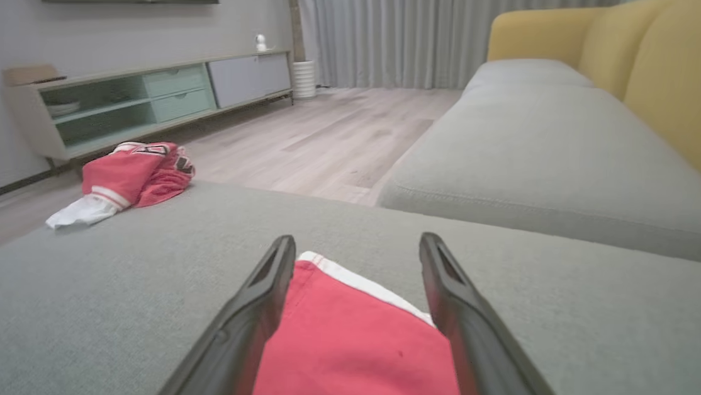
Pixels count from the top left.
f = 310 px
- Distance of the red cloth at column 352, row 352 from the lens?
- Estimated at 16.2 cm.
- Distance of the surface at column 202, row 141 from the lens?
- Estimated at 220.1 cm.
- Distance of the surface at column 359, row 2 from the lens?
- Estimated at 349.9 cm.
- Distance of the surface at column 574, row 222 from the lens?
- Estimated at 44.8 cm.
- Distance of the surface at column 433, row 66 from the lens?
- Estimated at 343.7 cm.
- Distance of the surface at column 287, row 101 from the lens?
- Estimated at 336.6 cm.
